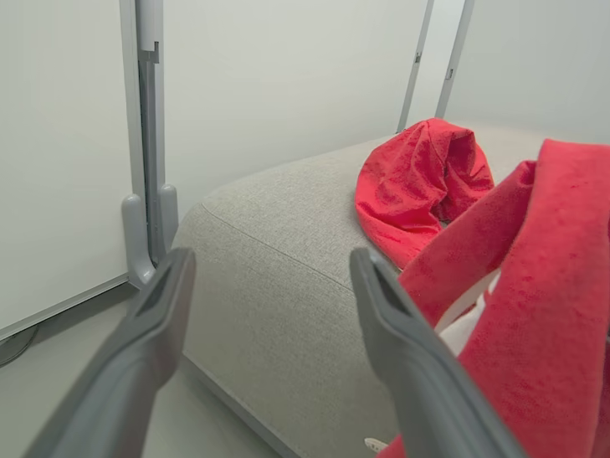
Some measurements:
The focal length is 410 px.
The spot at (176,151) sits 77.7 centimetres from the camera.
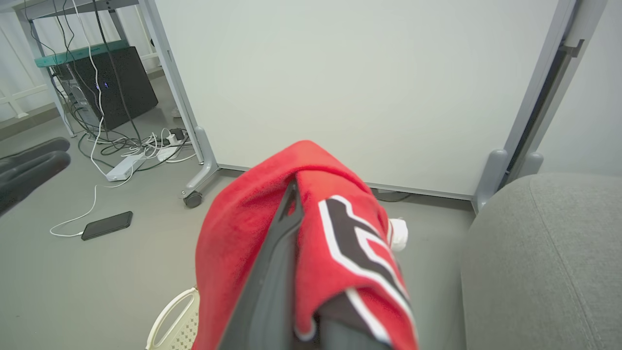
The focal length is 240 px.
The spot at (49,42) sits 119.5 centimetres from the camera.
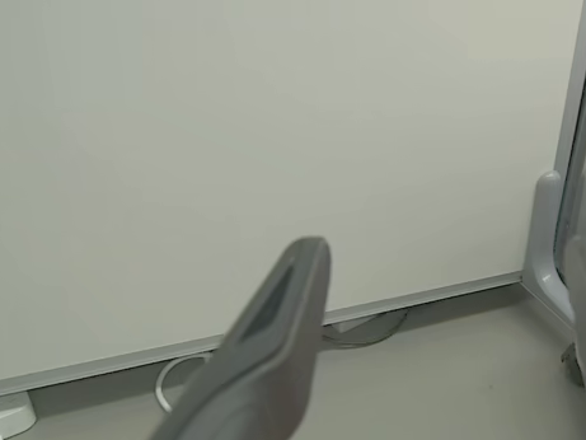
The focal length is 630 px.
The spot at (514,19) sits 68.7 centimetres from the camera.
